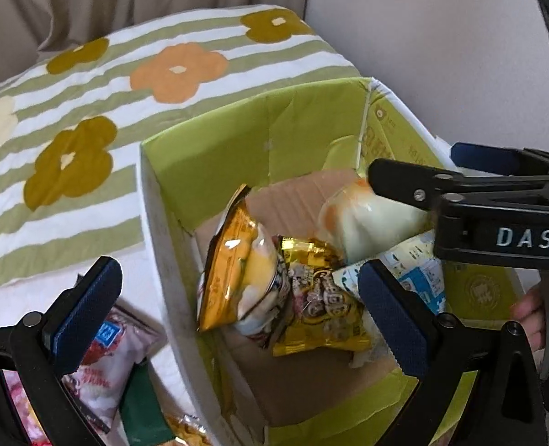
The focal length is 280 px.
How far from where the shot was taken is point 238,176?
28.6 centimetres

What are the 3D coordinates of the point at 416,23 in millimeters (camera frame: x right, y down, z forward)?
(467, -582, 624)

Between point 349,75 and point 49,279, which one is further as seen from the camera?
point 349,75

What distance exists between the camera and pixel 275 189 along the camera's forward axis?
32.2 cm

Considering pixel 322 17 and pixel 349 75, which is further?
pixel 322 17

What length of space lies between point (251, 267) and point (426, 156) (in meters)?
0.185

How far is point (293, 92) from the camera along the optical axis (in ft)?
0.832

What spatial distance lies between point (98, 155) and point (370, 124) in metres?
0.610

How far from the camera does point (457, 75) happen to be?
0.599 meters

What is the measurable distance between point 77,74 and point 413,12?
1135 mm

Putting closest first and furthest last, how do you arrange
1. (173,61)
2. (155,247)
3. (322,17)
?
(155,247), (173,61), (322,17)

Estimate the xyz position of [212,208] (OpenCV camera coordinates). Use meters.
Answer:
(-0.065, -0.015, 0.294)

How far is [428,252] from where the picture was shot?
0.702 feet

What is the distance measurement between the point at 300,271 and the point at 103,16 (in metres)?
1.191

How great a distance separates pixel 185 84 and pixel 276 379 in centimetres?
74.2

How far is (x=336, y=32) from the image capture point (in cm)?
97.2

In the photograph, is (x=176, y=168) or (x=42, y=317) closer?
(x=42, y=317)

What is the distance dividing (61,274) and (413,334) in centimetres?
37.4

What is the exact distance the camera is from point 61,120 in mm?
606

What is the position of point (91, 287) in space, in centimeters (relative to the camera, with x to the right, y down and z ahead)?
(-6.3, 2.5, 8.3)

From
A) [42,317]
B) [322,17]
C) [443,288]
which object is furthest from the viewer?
[322,17]

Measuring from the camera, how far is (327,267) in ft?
0.830

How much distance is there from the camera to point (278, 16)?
2.880ft
